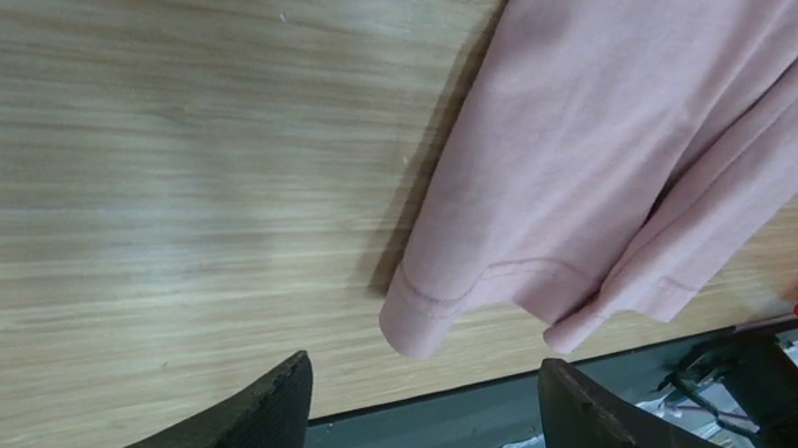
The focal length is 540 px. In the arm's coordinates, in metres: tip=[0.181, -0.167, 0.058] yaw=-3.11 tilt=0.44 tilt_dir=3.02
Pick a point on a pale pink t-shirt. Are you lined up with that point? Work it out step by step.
Pale pink t-shirt: pixel (651, 105)
Spot straight below the gripper: (366, 240)
Offset right in the image ~ 0.103 m
Offset up in the image ~ 0.024 m
Image right, in the arm's axes = (cos(yaw), sin(yaw)) = (cos(-3.11), sin(-3.11)) = (-1.000, -0.032)
Image up, in the arm's axes = (-sin(yaw), cos(yaw)) = (0.032, -1.000)
Move = offset right * image right + offset up * image up = 0.103 * (-1.000, -0.032) + 0.024 * (0.032, -1.000) = (-0.102, -0.027) m
Goal = tip + move = (0.181, -0.167) + (-0.102, -0.027) = (0.079, -0.194) m
Length of the move = sqrt((-0.102)**2 + (-0.027)**2) = 0.106 m
Lined up (within 0.02 m)? 0.106 >= 0.02, so no
